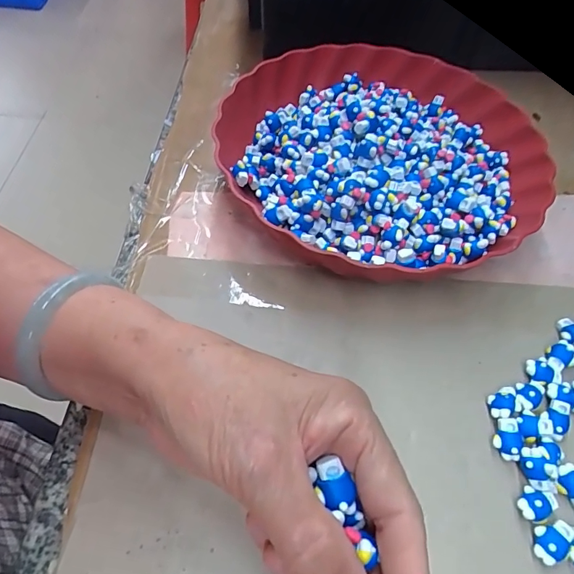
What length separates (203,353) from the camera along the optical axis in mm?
167

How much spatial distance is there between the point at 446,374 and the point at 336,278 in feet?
0.312

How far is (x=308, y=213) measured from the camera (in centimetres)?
29.4

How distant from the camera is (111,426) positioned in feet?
0.801

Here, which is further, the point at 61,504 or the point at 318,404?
the point at 61,504

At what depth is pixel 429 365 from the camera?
280 millimetres

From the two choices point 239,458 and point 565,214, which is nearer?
point 239,458

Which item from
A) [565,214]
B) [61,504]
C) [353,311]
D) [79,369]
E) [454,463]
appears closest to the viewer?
[79,369]

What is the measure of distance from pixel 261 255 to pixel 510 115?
0.256 metres

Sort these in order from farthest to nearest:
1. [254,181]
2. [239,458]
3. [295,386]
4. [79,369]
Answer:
1. [254,181]
2. [79,369]
3. [295,386]
4. [239,458]

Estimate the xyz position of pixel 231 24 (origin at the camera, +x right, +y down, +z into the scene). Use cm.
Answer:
(-7.1, -33.7, 56.7)

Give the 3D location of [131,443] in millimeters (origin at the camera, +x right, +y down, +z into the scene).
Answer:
(-84, 85, 239)

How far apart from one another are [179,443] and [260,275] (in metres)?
0.164

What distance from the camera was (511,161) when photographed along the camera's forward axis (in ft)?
1.174

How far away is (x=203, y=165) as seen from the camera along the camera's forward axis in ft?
1.195

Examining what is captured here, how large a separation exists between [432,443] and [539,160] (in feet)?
0.765

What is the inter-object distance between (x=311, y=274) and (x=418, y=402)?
0.109 meters

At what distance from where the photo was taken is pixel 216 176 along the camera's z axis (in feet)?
1.170

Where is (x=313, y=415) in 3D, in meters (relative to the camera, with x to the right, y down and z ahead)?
(0.010, 0.046, 0.160)

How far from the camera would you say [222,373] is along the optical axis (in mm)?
162

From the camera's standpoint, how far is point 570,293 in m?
0.320

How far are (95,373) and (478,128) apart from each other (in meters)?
0.363

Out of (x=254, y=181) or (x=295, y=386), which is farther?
(x=254, y=181)
